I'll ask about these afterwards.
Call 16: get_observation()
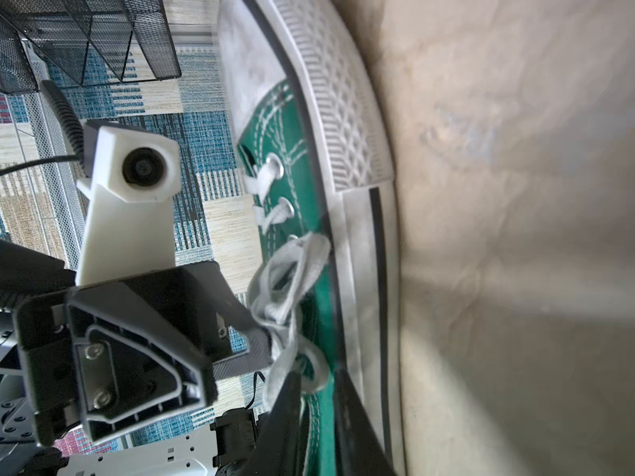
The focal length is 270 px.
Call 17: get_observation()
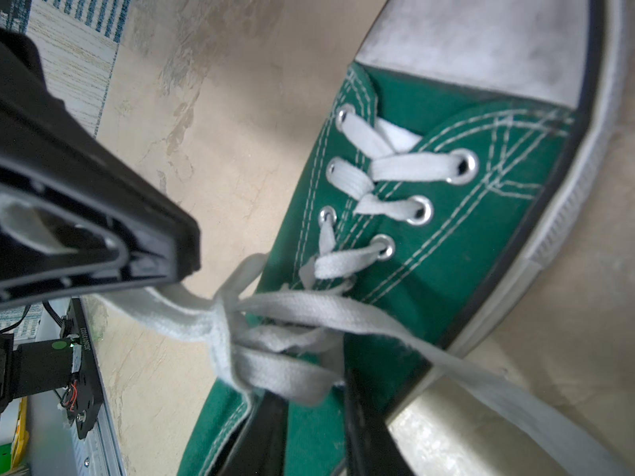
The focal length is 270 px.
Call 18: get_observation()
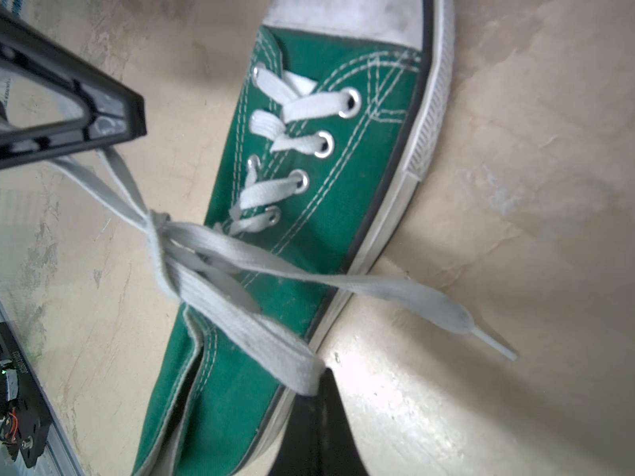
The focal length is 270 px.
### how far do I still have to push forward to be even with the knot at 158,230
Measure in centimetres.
2.4 centimetres

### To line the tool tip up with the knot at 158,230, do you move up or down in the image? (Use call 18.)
up

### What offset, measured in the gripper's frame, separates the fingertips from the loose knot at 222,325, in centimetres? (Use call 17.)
left 2.6 centimetres, up 3.1 centimetres, back 0.3 centimetres

